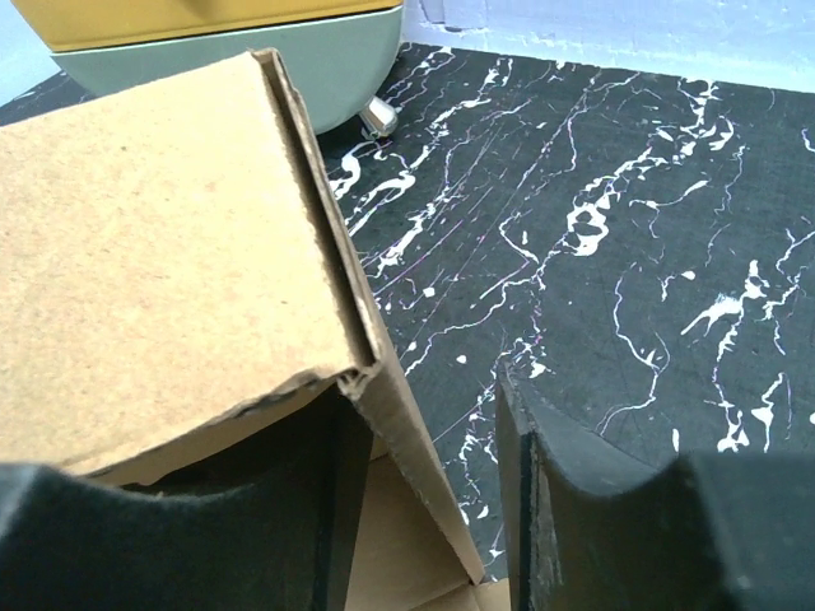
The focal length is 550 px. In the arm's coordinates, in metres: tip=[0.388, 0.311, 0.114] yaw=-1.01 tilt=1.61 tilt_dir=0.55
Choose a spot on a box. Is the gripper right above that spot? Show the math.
Box: at (150, 308)
Where the gripper would land: (474, 514)
Error right in the picture ~ -0.030 m
Error up in the picture ~ -0.031 m (measured parallel to the ground, though from here the point appears above the landing spot)
Picture right, in the arm's axes = (cos(yaw), sin(yaw)) = (cos(-1.01), sin(-1.01)) = (0.532, -0.847)
Picture up, in the arm's axes = (-sin(yaw), cos(yaw)) = (0.847, 0.532)
Move = error right * picture right + error up * picture up = -0.030 * (0.532, -0.847) + (-0.031) * (0.847, 0.532) = (-0.042, 0.009) m
Target = tip + move = (0.388, 0.311) + (-0.042, 0.009) = (0.346, 0.320) m
Length of the move = sqrt((-0.042)**2 + 0.009**2) = 0.043 m
Lined up (within 0.02 m)? 0.043 >= 0.02, so no
